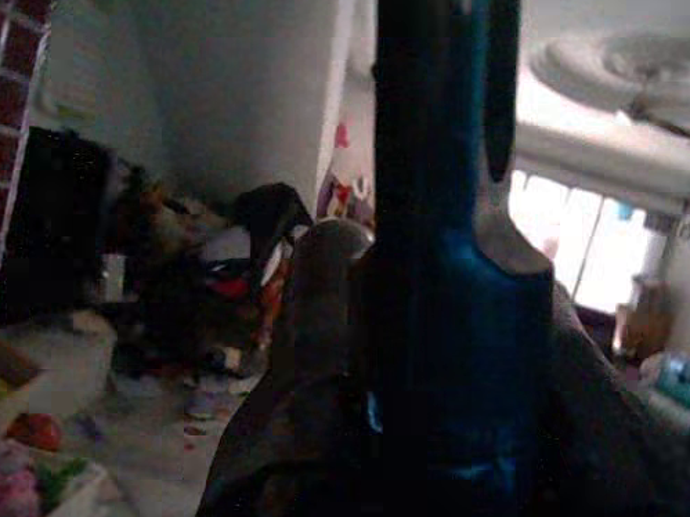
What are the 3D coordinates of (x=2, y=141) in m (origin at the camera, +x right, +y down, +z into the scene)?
(-0.279, -0.095, 0.486)

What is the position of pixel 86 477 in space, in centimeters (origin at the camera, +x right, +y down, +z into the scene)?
(-45.4, 38.7, 101.2)

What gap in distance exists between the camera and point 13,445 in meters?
0.886

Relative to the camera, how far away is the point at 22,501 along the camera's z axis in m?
0.849

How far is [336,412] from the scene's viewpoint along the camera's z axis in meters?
0.064

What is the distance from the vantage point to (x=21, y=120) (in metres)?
0.498

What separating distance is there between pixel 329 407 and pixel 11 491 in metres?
0.967

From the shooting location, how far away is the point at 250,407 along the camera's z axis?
69 millimetres

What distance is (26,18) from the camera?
18.52 inches

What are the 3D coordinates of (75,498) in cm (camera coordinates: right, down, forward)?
(-45.4, 40.6, 97.2)

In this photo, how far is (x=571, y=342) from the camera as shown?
6.6 cm

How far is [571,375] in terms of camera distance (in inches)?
2.42

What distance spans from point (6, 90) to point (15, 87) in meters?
0.011

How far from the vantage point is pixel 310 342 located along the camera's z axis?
0.239 ft
